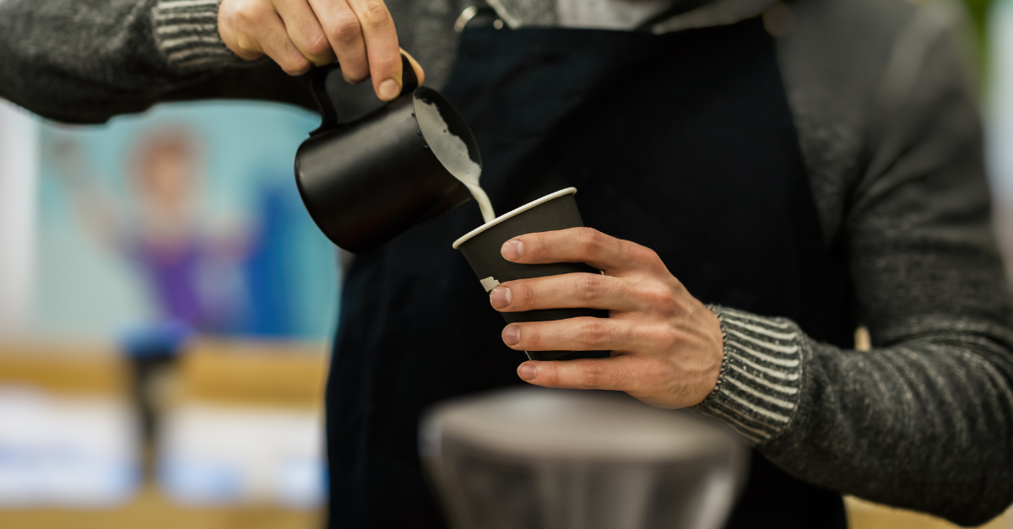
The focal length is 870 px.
[INFO] which nearer the disposable coffee cup @ [508, 271] vs the black apron @ [639, 186]: The disposable coffee cup
[INFO] the surface at [368, 129] vs the surface at [948, 72] nearer: The surface at [368, 129]
[INFO] d(the black apron @ [639, 186], the black milk pitcher @ [376, 165]): 22.2cm
[INFO] viewer distance to the black milk pitcher @ [376, 165]: 48.7cm
[INFO] real distance the surface at [931, 151] to the disposable coffee cup @ [508, 271]: 37.9cm
[INFO] est. distance the surface at [948, 72] to the surface at [368, 129]: 45.0cm
[INFO] the surface at [593, 143] depth: 63.5cm
